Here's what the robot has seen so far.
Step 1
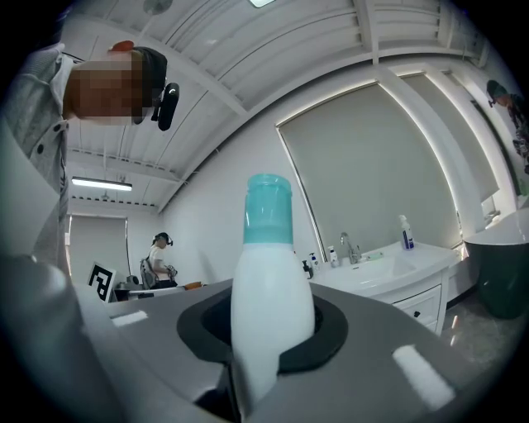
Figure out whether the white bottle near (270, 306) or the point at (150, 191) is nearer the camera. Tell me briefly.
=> the white bottle near (270, 306)
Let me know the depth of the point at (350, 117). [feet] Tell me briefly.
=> Estimated at 3.3 ft.
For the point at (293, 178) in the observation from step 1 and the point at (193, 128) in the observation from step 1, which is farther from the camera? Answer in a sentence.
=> The point at (193, 128) in the observation from step 1 is further.
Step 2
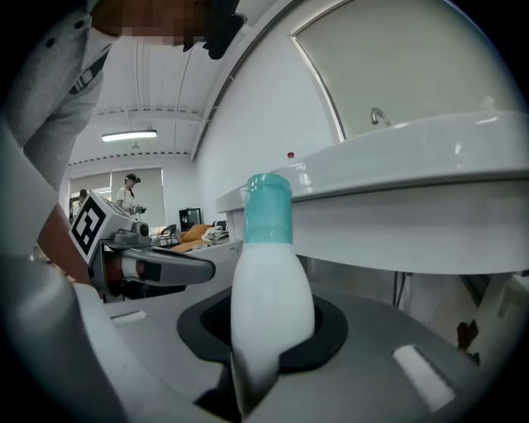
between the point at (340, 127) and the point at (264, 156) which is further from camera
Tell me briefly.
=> Probably the point at (264, 156).
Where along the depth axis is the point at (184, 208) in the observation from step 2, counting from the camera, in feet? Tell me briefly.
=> Estimated at 10.3 ft.
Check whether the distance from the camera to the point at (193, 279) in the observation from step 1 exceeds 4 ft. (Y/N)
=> Y
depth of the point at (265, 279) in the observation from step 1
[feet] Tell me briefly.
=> 0.2 ft or so.
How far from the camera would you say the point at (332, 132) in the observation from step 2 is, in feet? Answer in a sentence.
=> It's about 1.8 ft away.
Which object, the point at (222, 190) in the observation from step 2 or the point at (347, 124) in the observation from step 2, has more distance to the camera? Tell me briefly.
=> Probably the point at (222, 190) in the observation from step 2.
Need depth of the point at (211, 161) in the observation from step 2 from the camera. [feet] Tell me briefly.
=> About 6.9 ft.
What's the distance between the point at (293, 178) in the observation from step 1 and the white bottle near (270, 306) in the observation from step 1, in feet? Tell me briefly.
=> 4.0 ft
